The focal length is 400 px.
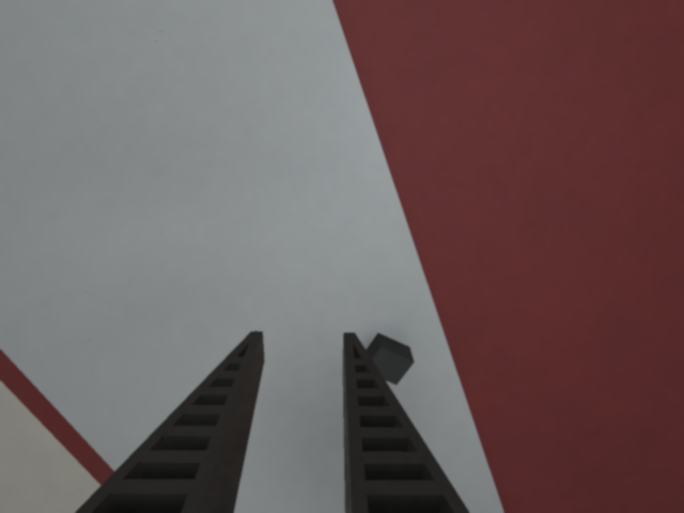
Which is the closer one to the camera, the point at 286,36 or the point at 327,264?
the point at 286,36

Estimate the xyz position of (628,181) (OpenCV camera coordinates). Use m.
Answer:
(0.191, -0.050, 0.266)

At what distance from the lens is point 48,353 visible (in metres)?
0.307

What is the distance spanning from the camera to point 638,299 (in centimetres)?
30.6

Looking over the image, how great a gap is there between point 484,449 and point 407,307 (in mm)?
177

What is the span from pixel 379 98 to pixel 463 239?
0.111 metres

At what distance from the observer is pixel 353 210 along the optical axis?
266 mm

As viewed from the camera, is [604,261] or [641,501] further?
[641,501]

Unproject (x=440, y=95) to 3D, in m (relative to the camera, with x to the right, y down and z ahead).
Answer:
(0.059, -0.097, 0.241)

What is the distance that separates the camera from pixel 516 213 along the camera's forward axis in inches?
10.77

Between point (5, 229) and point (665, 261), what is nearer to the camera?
point (5, 229)

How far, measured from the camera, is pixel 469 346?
1.049 feet

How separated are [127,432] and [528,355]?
1.126ft

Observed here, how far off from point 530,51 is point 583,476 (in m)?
0.387

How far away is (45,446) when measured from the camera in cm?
157.1

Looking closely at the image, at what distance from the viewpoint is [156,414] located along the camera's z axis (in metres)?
0.336

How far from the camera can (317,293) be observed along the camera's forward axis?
292 mm
